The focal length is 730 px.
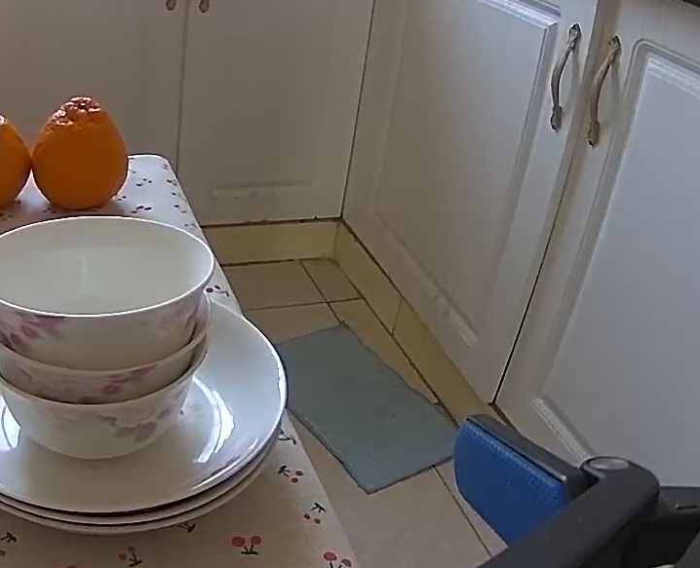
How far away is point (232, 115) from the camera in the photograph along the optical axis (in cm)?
138.2

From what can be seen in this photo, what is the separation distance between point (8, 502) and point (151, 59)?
112.5 cm

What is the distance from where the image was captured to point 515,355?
1088 millimetres

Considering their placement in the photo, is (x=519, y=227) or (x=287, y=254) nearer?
(x=519, y=227)

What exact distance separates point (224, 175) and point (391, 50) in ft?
1.382

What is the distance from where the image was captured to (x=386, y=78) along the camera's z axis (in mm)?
1369

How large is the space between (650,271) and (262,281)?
2.945 ft

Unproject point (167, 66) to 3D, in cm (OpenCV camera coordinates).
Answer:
(-33.2, -40.4, 127.5)

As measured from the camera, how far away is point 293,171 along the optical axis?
59.50 inches

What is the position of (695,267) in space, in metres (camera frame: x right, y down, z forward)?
(0.394, -0.014, 0.756)

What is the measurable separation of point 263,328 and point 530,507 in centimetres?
129.2

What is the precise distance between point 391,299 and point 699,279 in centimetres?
74.4

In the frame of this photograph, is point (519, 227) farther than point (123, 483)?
Yes

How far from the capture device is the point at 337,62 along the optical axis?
4.622 feet

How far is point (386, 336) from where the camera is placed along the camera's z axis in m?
1.434

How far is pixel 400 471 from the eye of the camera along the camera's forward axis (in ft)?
3.712

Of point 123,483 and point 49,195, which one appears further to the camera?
point 49,195

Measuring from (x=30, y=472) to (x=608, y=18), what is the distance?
0.812 meters

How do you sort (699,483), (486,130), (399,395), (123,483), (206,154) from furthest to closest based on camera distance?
(206,154) → (399,395) → (486,130) → (699,483) → (123,483)

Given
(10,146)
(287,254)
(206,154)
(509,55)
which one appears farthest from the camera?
(287,254)

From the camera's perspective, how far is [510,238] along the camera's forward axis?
106.7 cm

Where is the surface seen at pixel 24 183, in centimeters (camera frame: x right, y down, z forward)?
(-26.6, -8.2, 55.1)

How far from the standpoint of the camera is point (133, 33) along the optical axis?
1213 millimetres
